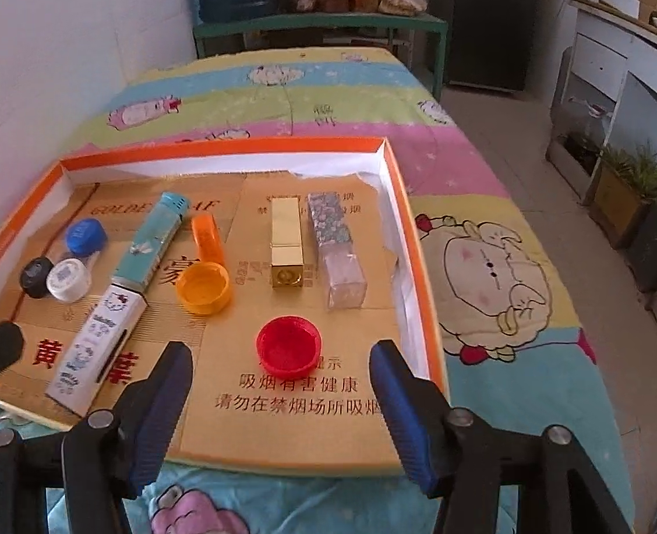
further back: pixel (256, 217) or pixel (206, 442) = pixel (256, 217)
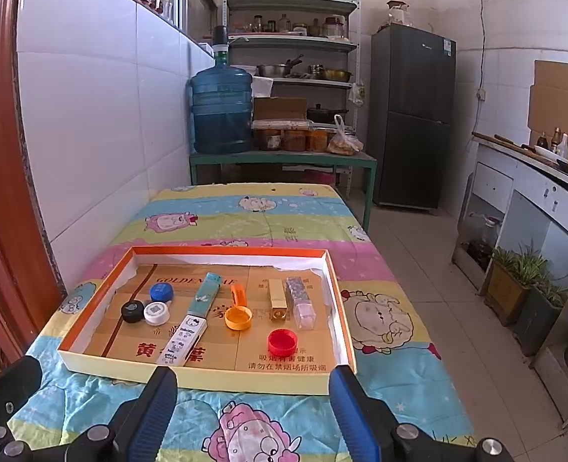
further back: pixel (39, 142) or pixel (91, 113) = pixel (91, 113)
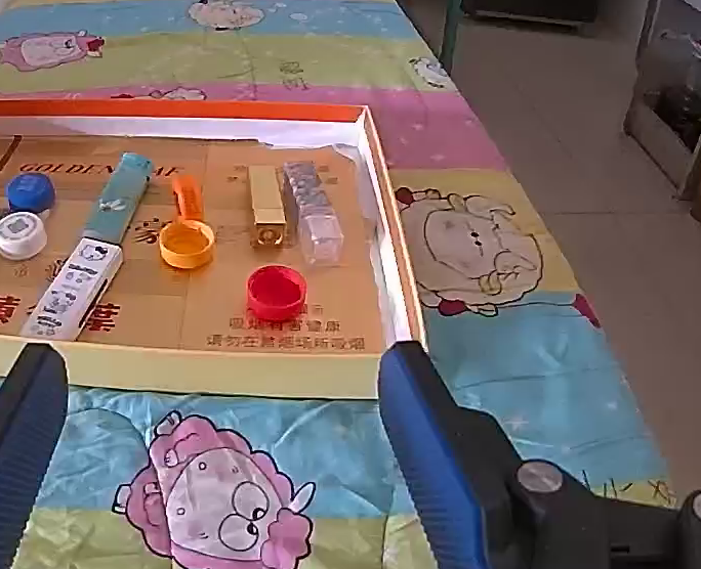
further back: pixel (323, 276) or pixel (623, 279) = pixel (623, 279)
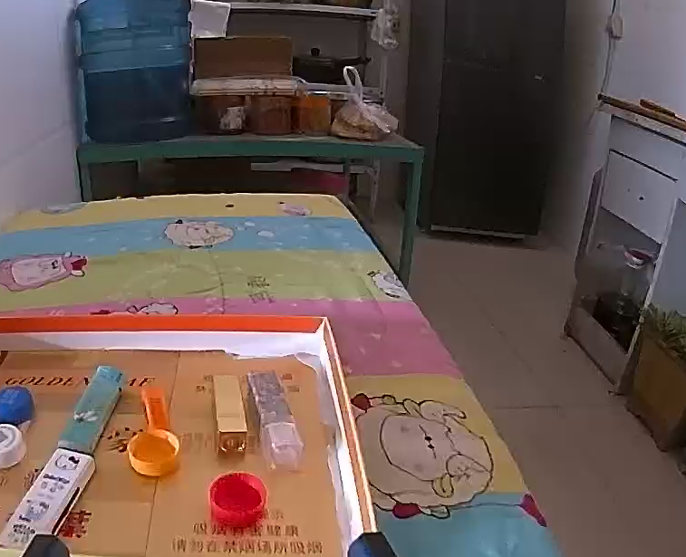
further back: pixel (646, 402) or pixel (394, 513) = pixel (646, 402)
